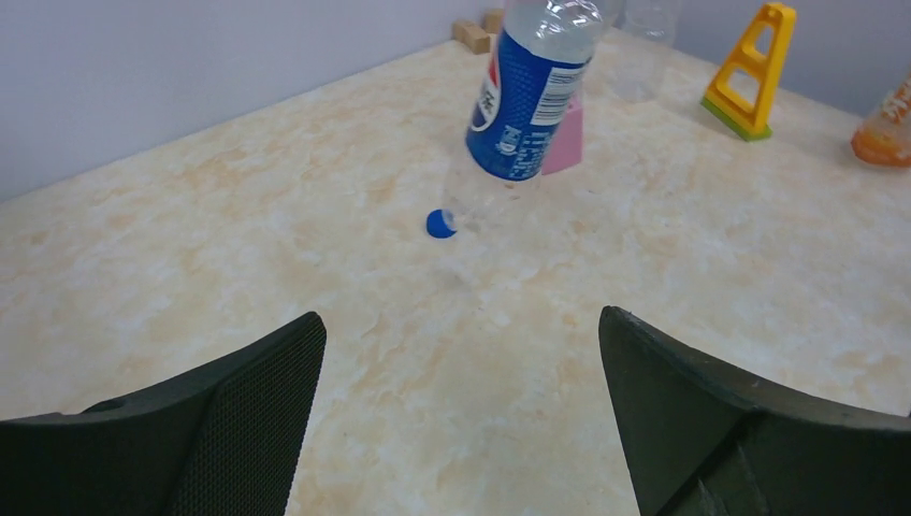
Of the blue cap at (434,230) and the label, the object farther from the gripper's fingertips is the blue cap.
Pushing the bottle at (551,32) to the blue cap at (434,230) moves it, in depth from the camera, farther
Compared with the bottle, the jaws are further to the left in the image.
Along the image's vertical axis, the bottle is displaced from the blue cap at (434,230) in this direction: up.
